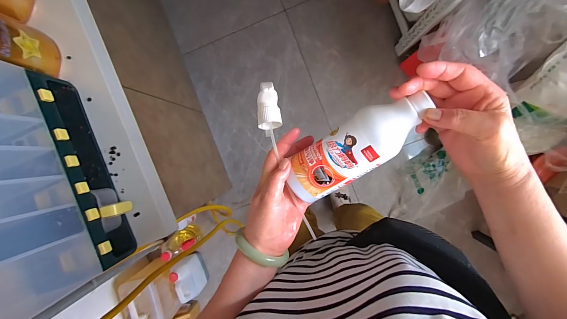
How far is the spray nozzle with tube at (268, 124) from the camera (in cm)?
37.0
